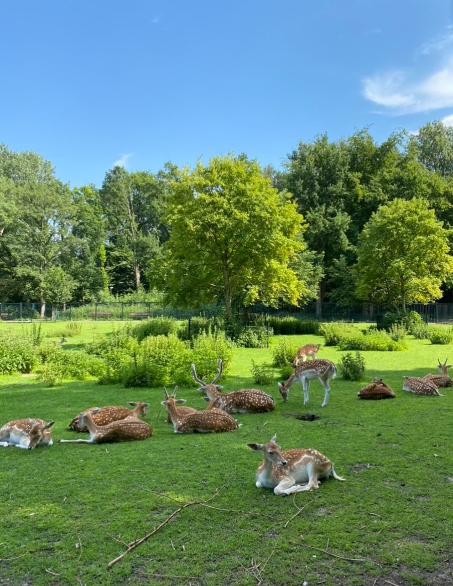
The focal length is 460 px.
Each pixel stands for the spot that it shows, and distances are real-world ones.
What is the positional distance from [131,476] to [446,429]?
4.47 metres

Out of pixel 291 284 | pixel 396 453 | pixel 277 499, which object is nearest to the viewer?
pixel 277 499

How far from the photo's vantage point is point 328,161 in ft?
158

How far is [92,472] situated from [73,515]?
988 mm

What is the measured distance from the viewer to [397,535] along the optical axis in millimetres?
3627

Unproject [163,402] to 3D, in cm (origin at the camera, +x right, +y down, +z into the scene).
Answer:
(-95, 164, 692)

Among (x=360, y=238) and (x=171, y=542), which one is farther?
(x=360, y=238)

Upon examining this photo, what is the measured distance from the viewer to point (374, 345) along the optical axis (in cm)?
1794

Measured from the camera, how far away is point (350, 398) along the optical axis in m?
9.09

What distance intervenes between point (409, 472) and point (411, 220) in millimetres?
25395

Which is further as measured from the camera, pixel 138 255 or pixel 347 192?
pixel 138 255

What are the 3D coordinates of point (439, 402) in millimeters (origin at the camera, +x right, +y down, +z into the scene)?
(3942, 2017, 8531)

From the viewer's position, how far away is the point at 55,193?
54.2 metres

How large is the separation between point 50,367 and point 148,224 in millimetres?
61773

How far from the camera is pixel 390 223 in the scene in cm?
2839

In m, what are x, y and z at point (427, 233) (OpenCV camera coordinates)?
(12.26, -3.61, 28.14)

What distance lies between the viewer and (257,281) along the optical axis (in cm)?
2339

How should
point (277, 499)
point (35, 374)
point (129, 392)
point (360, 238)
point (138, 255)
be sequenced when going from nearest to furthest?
1. point (277, 499)
2. point (129, 392)
3. point (35, 374)
4. point (360, 238)
5. point (138, 255)

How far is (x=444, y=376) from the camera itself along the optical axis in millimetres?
10156

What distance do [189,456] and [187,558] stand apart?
7.14ft

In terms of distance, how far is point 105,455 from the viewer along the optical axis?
5.60 metres

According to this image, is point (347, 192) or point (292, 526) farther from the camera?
point (347, 192)

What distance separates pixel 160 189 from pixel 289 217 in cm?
4915
